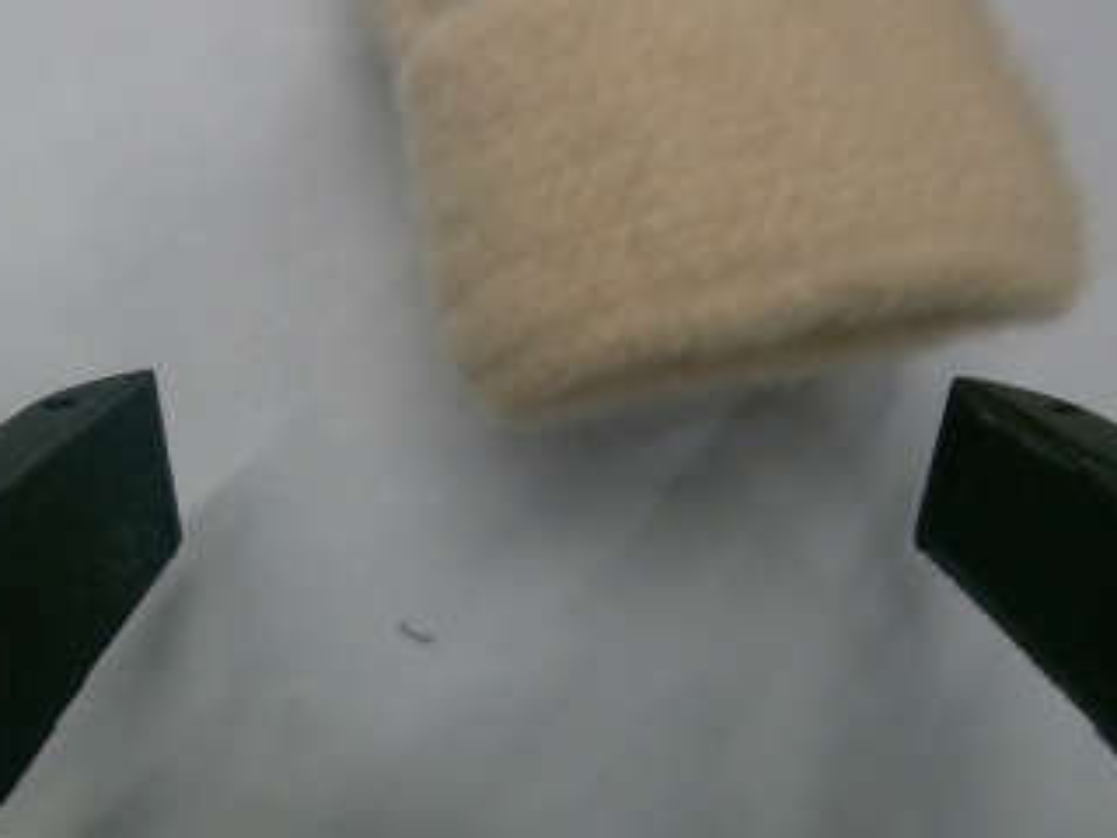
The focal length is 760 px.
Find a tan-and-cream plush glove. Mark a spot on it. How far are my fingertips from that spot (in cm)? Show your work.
Where the fingertips would meet: at (532, 386), depth ≈ 10.8 cm
Tan-and-cream plush glove: at (741, 183), depth ≈ 8.2 cm
Forward = object depth − fingertip depth = 8.2 − 10.8 = -2.6 cm
Right of the fingertips ≈ 2.2 cm
Down from the fingertips ≈ -2.1 cm
Total distance = √(forward² + right² + down²) = √((-2.6)² + 2.2² + (-2.1)²) = 4.0 cm
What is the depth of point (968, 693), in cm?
10.4
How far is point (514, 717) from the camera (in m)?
0.10
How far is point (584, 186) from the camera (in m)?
0.09
